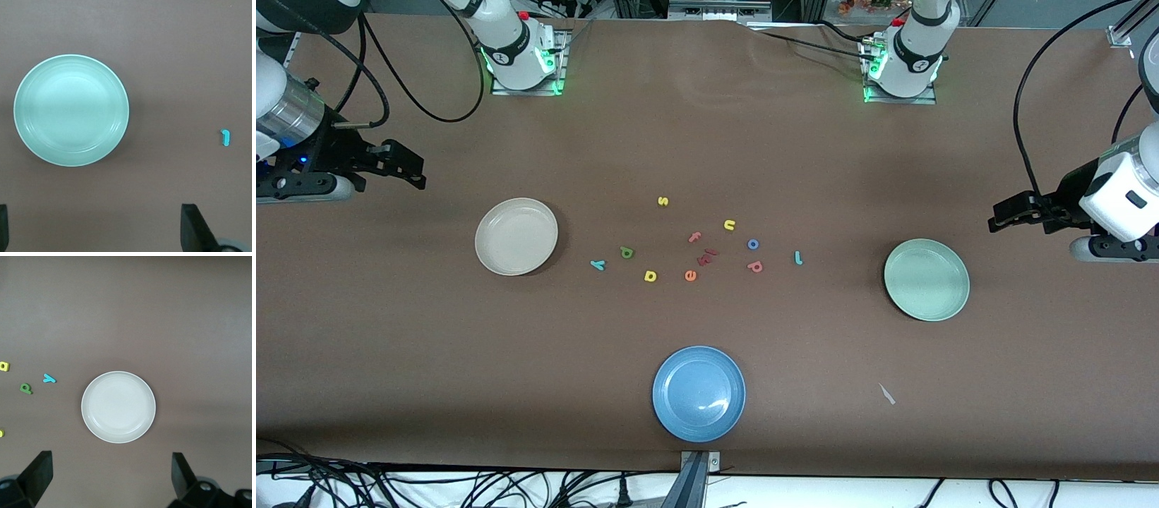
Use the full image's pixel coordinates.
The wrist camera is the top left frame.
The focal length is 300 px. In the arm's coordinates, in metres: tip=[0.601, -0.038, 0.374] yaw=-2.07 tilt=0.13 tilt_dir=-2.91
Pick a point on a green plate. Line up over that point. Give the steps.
Green plate: pixel (70, 110)
Going straight down, the gripper lands at: (89, 95)
Gap right in the picture ≈ -0.032 m
Gap up in the picture ≈ -0.027 m
Picture right, in the arm's axes = (cos(yaw), sin(yaw)) = (cos(-2.07), sin(-2.07)) = (-0.479, -0.878)
Picture up, in the arm's axes = (-sin(yaw), cos(yaw)) = (0.878, -0.479)
Move = gap right × picture right + gap up × picture up = -0.032 × (-0.479, -0.878) + (-0.027) × (0.878, -0.479) = (-0.008, 0.041) m
New position = tip + move = (0.601, -0.038) + (-0.008, 0.041) = (0.593, 0.003) m
Length of the move = √((-0.008)² + 0.041²) = 0.042 m
Lined up already (within 0.02 m)? 0.042 ≥ 0.02, so no
